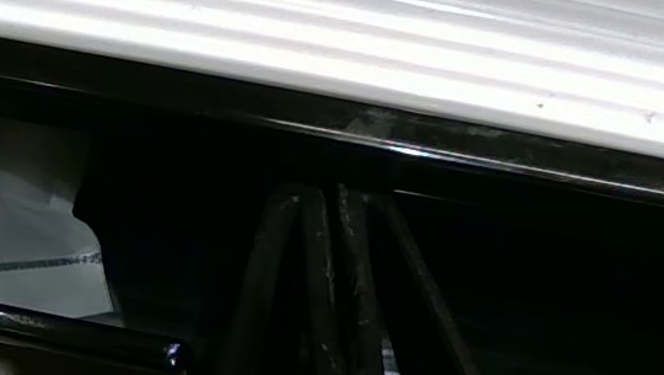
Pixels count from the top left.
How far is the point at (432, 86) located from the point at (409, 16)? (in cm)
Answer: They're about 1.2 cm apart.
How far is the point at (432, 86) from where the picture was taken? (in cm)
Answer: About 11.3 cm.
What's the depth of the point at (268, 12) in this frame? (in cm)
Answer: The point at (268, 12) sits about 11.4 cm away.
